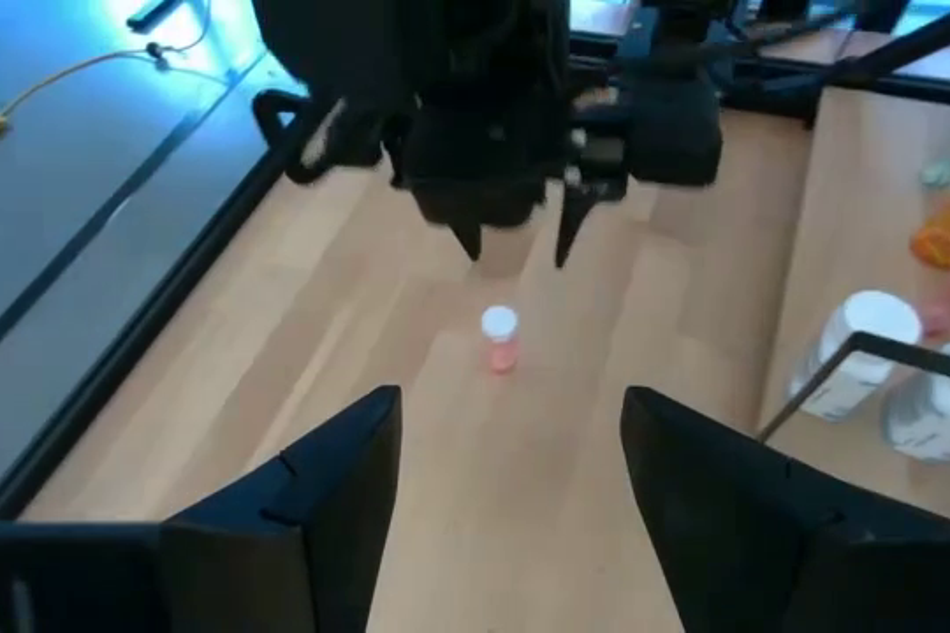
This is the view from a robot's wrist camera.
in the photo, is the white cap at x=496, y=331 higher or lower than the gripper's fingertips In the photo, the white cap at x=496, y=331 appears higher than the gripper's fingertips.
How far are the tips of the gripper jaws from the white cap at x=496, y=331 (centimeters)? From the end effector fingertips to the white cap at x=496, y=331 it is 30.4 cm.
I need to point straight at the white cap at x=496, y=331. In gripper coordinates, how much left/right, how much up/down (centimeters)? Aligning the claw with the white cap at x=496, y=331 in gripper coordinates takes 1.6 cm to the right and 9.2 cm down.
